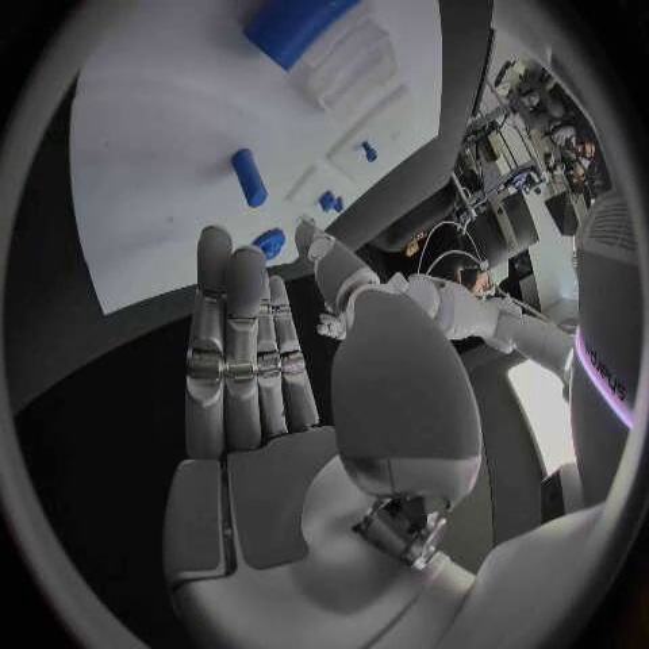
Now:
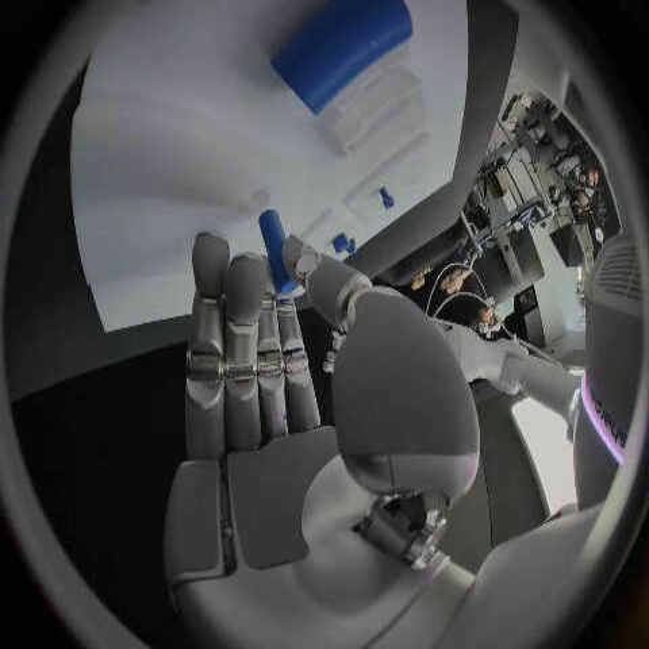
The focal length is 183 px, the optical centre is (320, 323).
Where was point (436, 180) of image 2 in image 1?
[421, 135]
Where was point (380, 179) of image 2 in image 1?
[361, 133]
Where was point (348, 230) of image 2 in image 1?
[334, 188]
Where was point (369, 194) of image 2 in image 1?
[352, 148]
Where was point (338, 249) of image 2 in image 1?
[325, 208]
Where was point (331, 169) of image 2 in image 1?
[311, 125]
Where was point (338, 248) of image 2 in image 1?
[325, 207]
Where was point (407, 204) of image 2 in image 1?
[393, 161]
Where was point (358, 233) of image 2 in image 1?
[345, 190]
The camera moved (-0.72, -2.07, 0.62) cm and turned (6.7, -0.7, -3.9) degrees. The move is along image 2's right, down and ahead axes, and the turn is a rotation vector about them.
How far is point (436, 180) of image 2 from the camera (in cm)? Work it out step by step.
Match in image 1: (421, 135)
Lens distortion: too large to triangulate
Depth ~ 22.4 cm
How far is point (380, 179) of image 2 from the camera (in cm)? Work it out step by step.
Match in image 1: (361, 133)
Lens distortion: too large to triangulate
Depth ~ 17.8 cm
